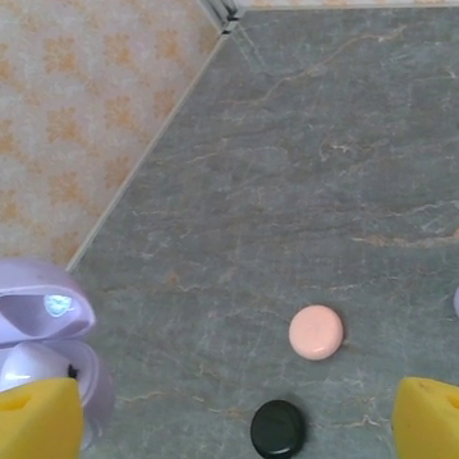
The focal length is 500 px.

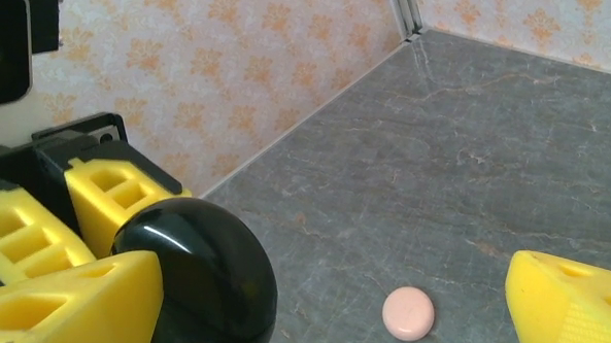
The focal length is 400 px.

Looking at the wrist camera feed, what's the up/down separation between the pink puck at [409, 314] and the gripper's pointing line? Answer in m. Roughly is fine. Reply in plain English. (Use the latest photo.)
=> Relative to where the jaws point in the wrist view, the pink puck at [409, 314] is 0.26 meters down.
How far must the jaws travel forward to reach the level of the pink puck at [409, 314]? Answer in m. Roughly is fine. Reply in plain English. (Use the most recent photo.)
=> The forward offset of the pink puck at [409, 314] from the gripper's fingertips along the tool axis is 0.19 meters.
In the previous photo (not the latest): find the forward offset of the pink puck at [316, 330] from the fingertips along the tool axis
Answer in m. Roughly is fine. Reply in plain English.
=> Along the gripper's pointing direction, the pink puck at [316, 330] lies ahead of the fingertips by 0.28 meters.
